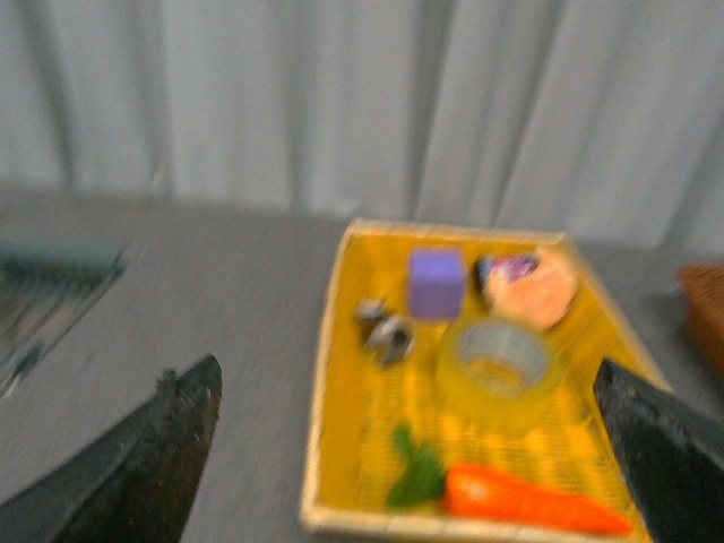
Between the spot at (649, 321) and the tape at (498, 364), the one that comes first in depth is the tape at (498, 364).
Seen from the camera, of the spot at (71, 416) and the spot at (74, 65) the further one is the spot at (74, 65).
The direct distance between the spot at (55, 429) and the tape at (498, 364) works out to 415 millimetres.
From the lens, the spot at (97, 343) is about 463 millimetres away.
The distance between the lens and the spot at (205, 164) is 720 millimetres.
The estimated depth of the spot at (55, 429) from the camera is 386 millimetres.
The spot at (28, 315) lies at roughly 496 millimetres from the camera.
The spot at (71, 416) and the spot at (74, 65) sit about 511 millimetres from each other.
